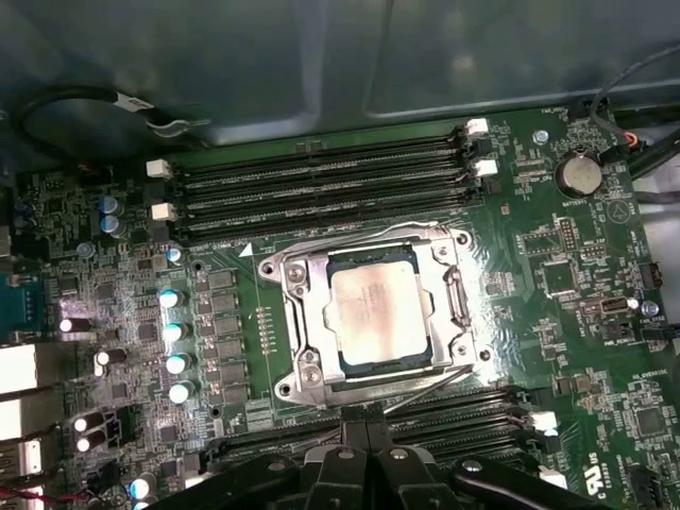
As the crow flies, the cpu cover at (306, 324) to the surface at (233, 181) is 8 centimeters.
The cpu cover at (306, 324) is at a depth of 19 centimeters.
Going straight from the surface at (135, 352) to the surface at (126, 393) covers 2 centimeters.
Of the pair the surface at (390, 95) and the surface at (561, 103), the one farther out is the surface at (561, 103).
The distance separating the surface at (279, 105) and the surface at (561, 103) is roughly 15 centimeters.
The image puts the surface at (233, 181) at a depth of 20 centimeters.
